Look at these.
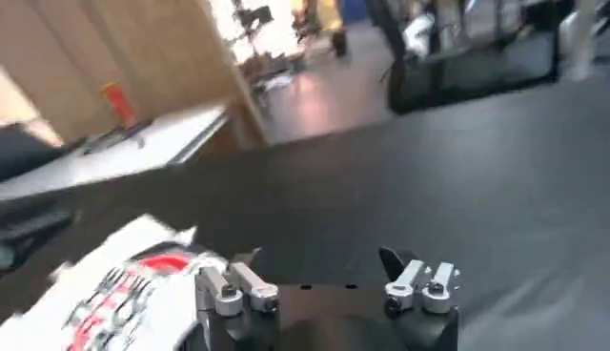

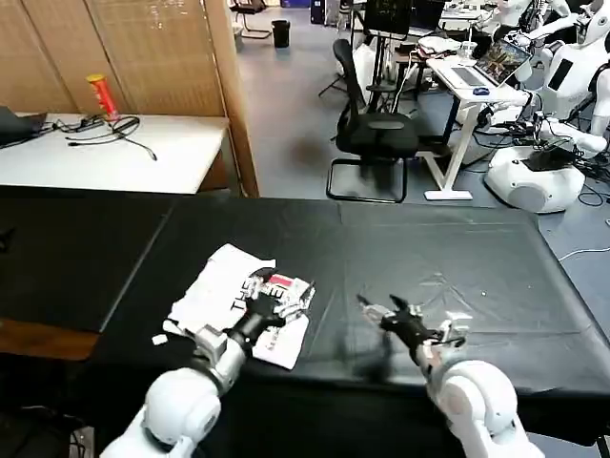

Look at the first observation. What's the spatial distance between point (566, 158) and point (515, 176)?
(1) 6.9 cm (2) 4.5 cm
1

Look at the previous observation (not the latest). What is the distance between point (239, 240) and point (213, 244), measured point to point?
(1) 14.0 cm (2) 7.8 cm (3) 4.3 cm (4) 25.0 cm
3

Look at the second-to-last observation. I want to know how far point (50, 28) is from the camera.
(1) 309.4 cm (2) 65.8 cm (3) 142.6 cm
3

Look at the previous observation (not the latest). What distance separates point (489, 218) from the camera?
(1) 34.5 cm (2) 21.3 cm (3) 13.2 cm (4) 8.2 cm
1

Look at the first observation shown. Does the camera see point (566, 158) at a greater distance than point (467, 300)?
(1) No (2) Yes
2

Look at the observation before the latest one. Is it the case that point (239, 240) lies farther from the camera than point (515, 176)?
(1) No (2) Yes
2

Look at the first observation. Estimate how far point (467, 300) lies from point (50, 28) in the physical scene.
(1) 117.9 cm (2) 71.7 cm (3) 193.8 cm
3

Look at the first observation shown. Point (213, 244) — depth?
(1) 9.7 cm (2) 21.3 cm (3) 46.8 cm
3

